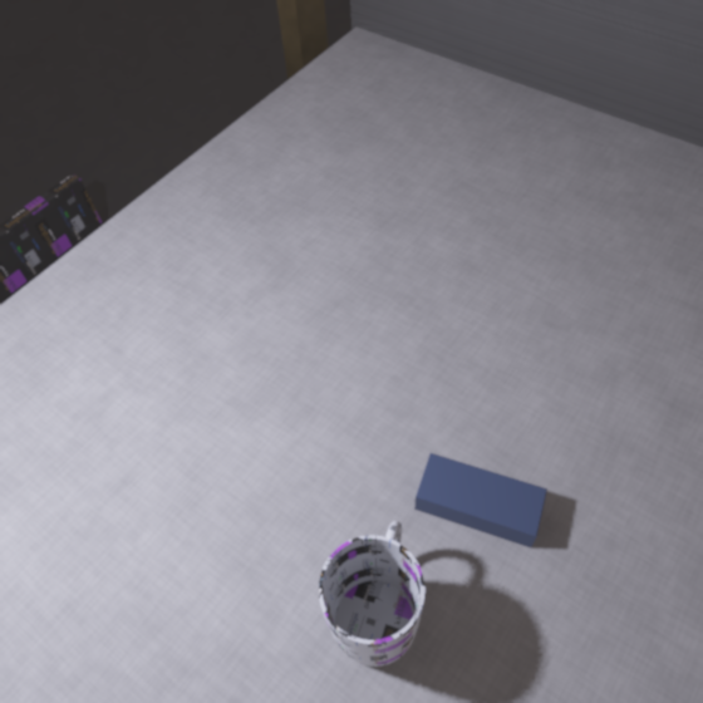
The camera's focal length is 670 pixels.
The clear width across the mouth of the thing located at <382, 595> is 0.089 m.
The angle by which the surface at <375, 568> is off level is 88 degrees.
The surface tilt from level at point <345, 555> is 89 degrees.
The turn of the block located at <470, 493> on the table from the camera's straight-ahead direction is 65 degrees.
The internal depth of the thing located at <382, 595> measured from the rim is 0.122 m.
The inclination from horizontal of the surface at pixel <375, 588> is 1 degree.
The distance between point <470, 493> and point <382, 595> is 0.145 m.
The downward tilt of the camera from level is 55 degrees.
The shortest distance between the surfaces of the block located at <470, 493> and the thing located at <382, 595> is 0.052 m.
